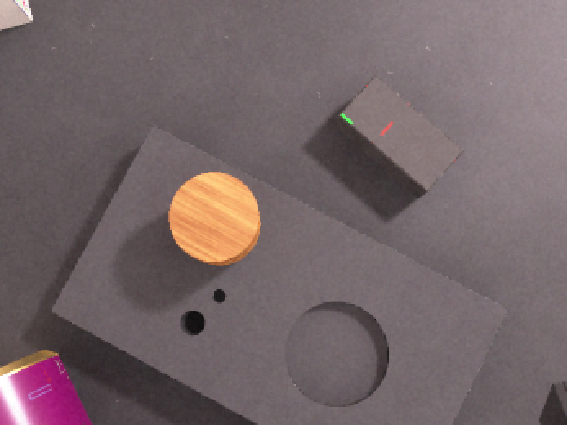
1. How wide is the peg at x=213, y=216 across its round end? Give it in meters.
0.040
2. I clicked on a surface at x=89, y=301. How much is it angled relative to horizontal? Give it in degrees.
0
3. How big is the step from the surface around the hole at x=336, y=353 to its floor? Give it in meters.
0.007
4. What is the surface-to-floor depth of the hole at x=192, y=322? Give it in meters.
0.022
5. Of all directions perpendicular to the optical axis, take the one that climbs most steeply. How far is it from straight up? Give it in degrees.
84
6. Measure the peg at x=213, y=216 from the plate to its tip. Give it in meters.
0.037
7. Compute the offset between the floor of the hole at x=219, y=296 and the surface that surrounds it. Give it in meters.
0.008
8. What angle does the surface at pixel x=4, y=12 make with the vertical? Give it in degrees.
0
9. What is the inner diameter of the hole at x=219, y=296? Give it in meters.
0.007
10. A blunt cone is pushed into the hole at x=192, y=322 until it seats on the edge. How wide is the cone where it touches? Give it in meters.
0.012
